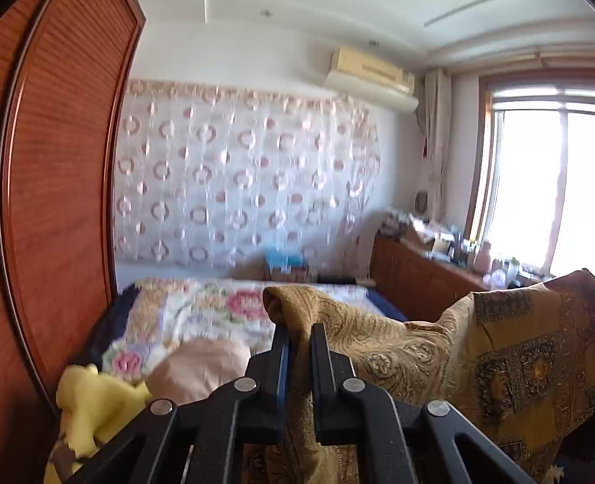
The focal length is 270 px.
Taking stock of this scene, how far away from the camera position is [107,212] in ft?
3.267

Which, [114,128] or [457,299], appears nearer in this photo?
[114,128]

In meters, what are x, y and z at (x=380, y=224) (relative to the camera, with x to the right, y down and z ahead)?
(0.762, -0.167, 2.457)

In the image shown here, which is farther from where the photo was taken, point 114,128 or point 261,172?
point 261,172

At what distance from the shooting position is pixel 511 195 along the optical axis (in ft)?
5.177

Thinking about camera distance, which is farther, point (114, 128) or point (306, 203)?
point (306, 203)

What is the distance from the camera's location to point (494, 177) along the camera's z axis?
1710 mm

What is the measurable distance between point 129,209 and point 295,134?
142.1cm

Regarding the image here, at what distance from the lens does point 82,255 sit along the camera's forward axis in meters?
0.781

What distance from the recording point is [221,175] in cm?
198.0

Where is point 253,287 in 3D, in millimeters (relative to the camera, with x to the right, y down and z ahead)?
(-247, 255, 1518)

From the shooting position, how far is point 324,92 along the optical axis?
2026mm

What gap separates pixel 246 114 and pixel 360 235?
4.671 feet

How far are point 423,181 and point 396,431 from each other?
2.654 meters

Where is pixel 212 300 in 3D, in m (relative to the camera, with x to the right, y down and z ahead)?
(-0.427, 0.283, 1.300)

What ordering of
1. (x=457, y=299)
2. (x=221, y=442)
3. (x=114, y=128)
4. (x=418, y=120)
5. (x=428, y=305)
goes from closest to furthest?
(x=221, y=442) < (x=114, y=128) < (x=457, y=299) < (x=428, y=305) < (x=418, y=120)

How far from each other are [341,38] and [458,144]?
1.362 m

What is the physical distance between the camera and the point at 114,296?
1095mm

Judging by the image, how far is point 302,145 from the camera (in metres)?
2.091

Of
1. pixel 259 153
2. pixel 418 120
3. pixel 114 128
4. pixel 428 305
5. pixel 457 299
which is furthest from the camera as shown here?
pixel 418 120

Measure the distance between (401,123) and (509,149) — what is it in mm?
1033

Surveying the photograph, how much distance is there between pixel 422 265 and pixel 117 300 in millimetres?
1964

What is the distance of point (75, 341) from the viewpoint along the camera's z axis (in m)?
0.676
